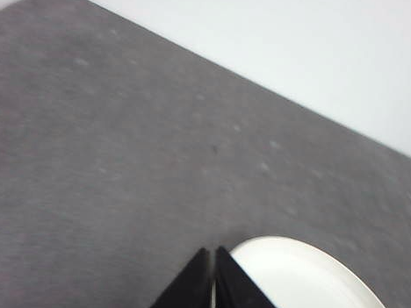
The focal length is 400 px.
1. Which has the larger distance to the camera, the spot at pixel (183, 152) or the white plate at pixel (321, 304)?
I think the spot at pixel (183, 152).
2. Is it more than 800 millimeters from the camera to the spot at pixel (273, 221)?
no
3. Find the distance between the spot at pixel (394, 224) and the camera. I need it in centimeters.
Around 58.1 centimeters.
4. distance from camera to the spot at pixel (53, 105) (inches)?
17.7 inches or so.
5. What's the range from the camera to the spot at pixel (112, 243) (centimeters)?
The spot at pixel (112, 243) sits about 34.4 centimeters away.
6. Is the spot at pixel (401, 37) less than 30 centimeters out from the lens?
no
